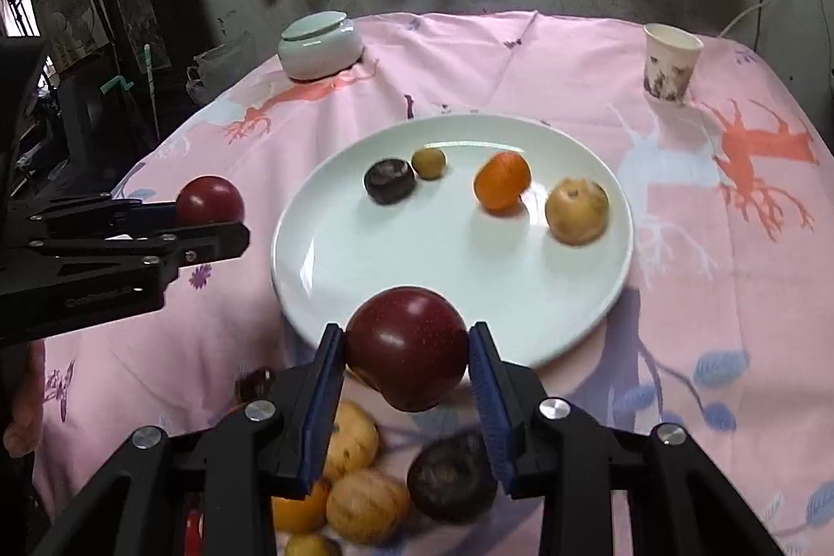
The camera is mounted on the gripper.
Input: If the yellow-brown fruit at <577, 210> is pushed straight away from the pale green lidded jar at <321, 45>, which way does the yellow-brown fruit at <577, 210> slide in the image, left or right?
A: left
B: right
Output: B: right
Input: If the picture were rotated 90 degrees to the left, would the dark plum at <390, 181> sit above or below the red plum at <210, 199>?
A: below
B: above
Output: B: above
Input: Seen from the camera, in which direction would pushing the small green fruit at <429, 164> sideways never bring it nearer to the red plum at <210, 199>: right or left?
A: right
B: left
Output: A: right
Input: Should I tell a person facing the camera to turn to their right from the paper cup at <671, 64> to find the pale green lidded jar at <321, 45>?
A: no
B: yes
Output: B: yes
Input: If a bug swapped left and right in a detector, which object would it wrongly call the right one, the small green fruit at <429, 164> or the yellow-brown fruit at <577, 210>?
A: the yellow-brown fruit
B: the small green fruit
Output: B: the small green fruit
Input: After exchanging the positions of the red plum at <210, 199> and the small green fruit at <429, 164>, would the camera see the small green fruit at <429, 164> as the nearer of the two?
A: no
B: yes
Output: B: yes
